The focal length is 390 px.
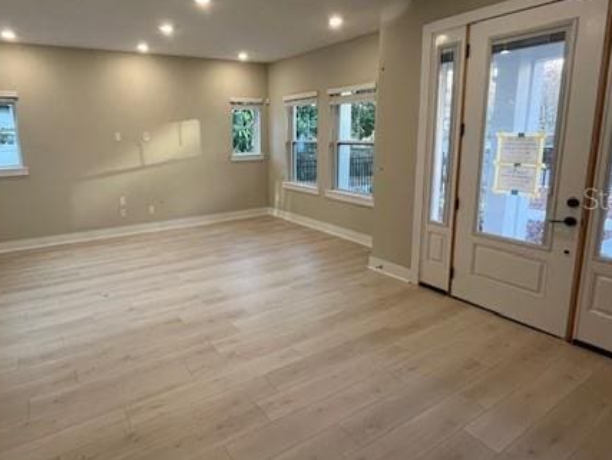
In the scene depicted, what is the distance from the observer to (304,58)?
5.84 metres

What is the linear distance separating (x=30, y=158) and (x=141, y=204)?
1.62 metres

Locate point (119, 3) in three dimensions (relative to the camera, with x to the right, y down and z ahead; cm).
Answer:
(-172, -210, 322)

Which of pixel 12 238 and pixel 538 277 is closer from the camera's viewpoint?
pixel 538 277

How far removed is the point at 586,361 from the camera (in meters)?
2.88

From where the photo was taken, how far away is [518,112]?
3083mm

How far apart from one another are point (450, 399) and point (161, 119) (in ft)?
17.1

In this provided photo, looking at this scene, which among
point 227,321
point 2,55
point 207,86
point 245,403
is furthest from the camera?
point 207,86

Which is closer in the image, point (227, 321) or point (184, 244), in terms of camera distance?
point (227, 321)

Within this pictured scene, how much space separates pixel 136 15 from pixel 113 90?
192cm

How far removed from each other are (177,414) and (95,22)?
3902 millimetres

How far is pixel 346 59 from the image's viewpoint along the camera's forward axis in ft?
17.1

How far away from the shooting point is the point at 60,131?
4.86 m

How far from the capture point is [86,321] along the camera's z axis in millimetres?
3071

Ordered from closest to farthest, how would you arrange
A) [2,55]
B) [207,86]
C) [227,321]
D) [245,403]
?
[245,403]
[227,321]
[2,55]
[207,86]

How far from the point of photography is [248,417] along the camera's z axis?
7.12ft

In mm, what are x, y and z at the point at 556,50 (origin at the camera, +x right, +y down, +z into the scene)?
(1722, -1266, 2835)

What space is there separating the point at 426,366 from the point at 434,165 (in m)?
1.82

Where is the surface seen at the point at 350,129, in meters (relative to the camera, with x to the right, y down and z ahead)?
(0.61, -1.48, 5.62)

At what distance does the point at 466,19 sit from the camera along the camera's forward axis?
3.20m

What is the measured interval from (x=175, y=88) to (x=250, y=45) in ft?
4.65

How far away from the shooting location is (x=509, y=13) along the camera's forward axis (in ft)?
9.72

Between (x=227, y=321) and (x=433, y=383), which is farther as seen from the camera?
(x=227, y=321)
